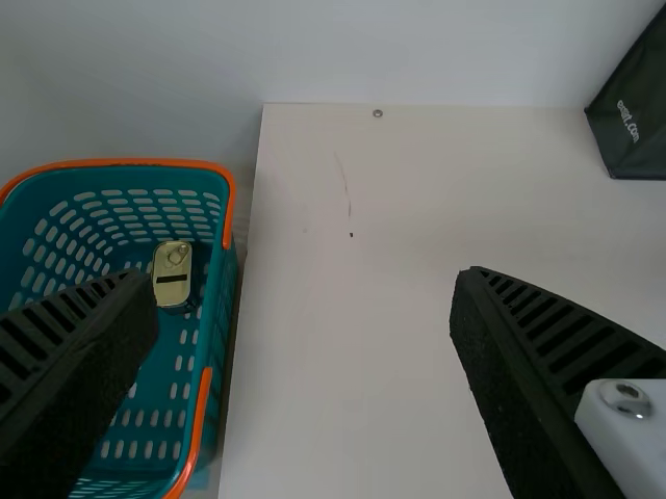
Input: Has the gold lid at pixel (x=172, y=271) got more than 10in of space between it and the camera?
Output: Yes
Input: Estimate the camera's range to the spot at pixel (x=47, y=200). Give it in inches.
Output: 19.6
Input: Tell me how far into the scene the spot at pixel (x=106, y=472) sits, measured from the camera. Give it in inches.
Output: 19.4
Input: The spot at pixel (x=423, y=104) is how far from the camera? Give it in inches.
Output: 24.1
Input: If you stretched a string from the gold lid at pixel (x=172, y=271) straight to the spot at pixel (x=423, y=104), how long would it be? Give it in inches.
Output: 17.5
